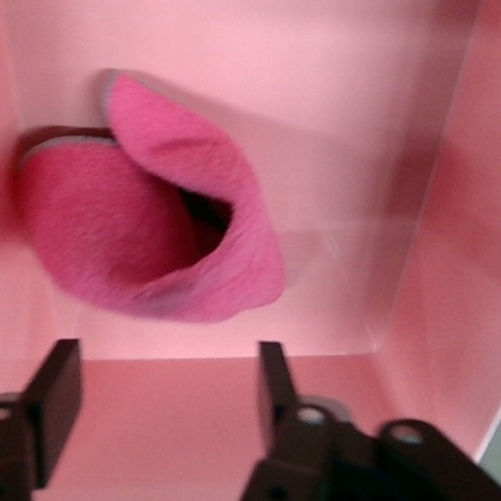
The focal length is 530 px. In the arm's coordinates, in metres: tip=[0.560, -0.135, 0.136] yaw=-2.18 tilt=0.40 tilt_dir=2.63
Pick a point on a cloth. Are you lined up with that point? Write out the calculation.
Cloth: pixel (157, 207)
Going straight down, the gripper lands at: (173, 202)
Offset right in the image ≈ -0.007 m
Offset up in the image ≈ 0.000 m
Image right, in the arm's axes = (cos(yaw), sin(yaw)) = (cos(-2.18), sin(-2.18)) = (-0.572, -0.820)
Image up, in the arm's axes = (-sin(yaw), cos(yaw)) = (0.820, -0.572)
Move = offset right · image right + offset up · image up = -0.007 · (-0.572, -0.820) + 0.000 · (0.820, -0.572) = (0.004, 0.006) m
Target = tip + move = (0.560, -0.135) + (0.004, 0.006) = (0.564, -0.129) m
Length of the move = √(0.004² + 0.006²) = 0.007 m
Lined up (within 0.02 m)? 0.007 < 0.02, so yes
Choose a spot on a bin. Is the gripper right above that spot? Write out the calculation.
Bin: pixel (447, 122)
Going straight down, the gripper lands at: (173, 202)
Offset right in the image ≈ 0.144 m
Offset up in the image ≈ 0.022 m
Image right, in the arm's axes = (cos(yaw), sin(yaw)) = (cos(-2.18), sin(-2.18)) = (-0.572, -0.820)
Image up, in the arm's axes = (-sin(yaw), cos(yaw)) = (0.820, -0.572)
Move = offset right · image right + offset up · image up = 0.144 · (-0.572, -0.820) + 0.022 · (0.820, -0.572) = (-0.064, -0.131) m
Target = tip + move = (0.560, -0.135) + (-0.064, -0.131) = (0.496, -0.266) m
Length of the move = √((-0.064)² + (-0.131)²) = 0.146 m
Lined up (within 0.02 m)? 0.146 ≥ 0.02, so no
